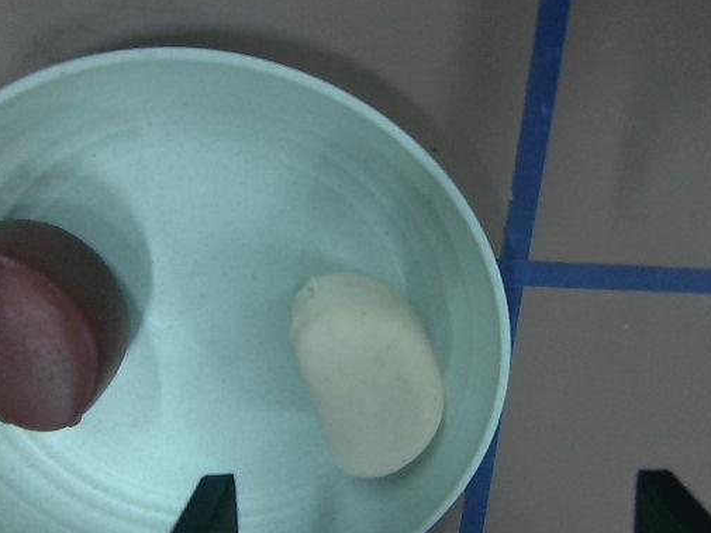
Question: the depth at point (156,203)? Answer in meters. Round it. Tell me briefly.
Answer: Relative to the camera, point (156,203) sits at a depth of 0.21 meters.

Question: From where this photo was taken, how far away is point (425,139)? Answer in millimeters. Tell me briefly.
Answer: Point (425,139) is at a depth of 212 millimeters.

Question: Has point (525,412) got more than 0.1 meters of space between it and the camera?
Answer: yes

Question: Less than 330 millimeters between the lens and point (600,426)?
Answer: yes

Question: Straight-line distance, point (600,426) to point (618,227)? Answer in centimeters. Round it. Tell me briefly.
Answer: distance from point (600,426) to point (618,227) is roughly 8 centimeters

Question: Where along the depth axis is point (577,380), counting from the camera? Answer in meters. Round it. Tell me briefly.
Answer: The z-distance from the camera to point (577,380) is 0.25 meters.

